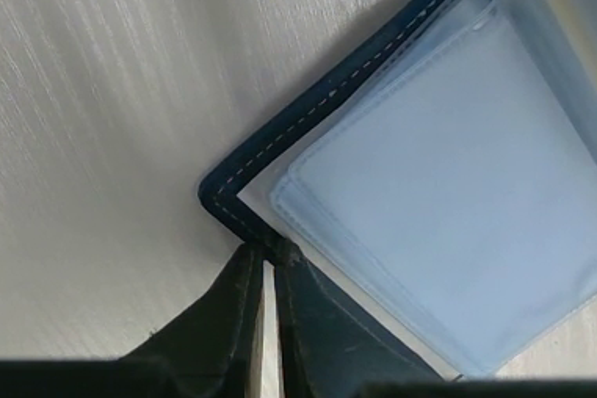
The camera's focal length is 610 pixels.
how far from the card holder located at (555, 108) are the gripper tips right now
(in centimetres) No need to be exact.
About 8 cm
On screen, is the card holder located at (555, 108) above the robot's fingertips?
Yes
